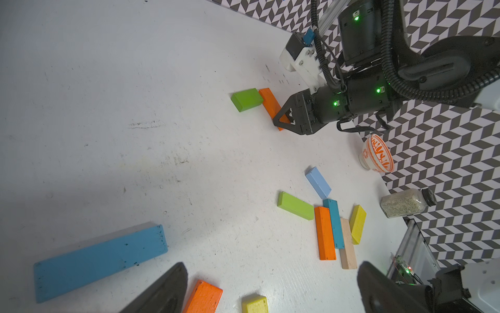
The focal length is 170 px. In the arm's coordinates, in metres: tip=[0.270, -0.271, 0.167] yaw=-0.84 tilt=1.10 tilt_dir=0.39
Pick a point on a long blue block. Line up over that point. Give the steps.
Long blue block: at (66, 272)
Going straight down, the gripper lands at: (196, 270)
Gap right in the picture ~ -0.106 m
Gap up in the picture ~ -0.002 m
Picture right, in the arm's axes = (cos(yaw), sin(yaw)) = (cos(-0.84), sin(-0.84)) = (0.667, -0.745)
Picture up, in the arm's axes = (-sin(yaw), cos(yaw)) = (0.745, 0.667)
Move = gap right * picture right + gap up * picture up = -0.106 * (0.667, -0.745) + (-0.002) * (0.745, 0.667) = (-0.072, 0.078) m
Target = tip + move = (0.270, -0.271) + (-0.072, 0.078) = (0.198, -0.193) m
Length of the move = sqrt((-0.072)**2 + 0.078**2) = 0.106 m
Lined up to begin with (within 0.02 m)? 0.106 >= 0.02, so no
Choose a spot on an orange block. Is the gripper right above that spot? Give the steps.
Orange block: at (205, 295)
Going straight down, the gripper lands at: (196, 270)
Gap right in the picture ~ 0.011 m
Gap up in the picture ~ -0.022 m
Picture right, in the arm's axes = (cos(yaw), sin(yaw)) = (cos(-0.84), sin(-0.84)) = (0.667, -0.745)
Picture up, in the arm's axes = (-sin(yaw), cos(yaw)) = (0.745, 0.667)
Move = gap right * picture right + gap up * picture up = 0.011 * (0.667, -0.745) + (-0.022) * (0.745, 0.667) = (-0.009, -0.023) m
Target = tip + move = (0.270, -0.271) + (-0.009, -0.023) = (0.261, -0.294) m
Length of the move = sqrt((-0.009)**2 + (-0.023)**2) = 0.025 m
Lined up (within 0.02 m)? 0.025 >= 0.02, so no
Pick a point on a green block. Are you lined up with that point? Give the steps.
Green block: at (289, 202)
Going straight down, the gripper lands at: (196, 270)
Gap right in the picture ~ 0.138 m
Gap up in the picture ~ 0.098 m
Picture right, in the arm's axes = (cos(yaw), sin(yaw)) = (cos(-0.84), sin(-0.84)) = (0.667, -0.745)
Picture up, in the arm's axes = (-sin(yaw), cos(yaw)) = (0.745, 0.667)
Move = gap right * picture right + gap up * picture up = 0.138 * (0.667, -0.745) + 0.098 * (0.745, 0.667) = (0.165, -0.037) m
Target = tip + move = (0.270, -0.271) + (0.165, -0.037) = (0.435, -0.308) m
Length of the move = sqrt(0.165**2 + (-0.037)**2) = 0.169 m
Lined up (within 0.02 m)? 0.169 >= 0.02, so no
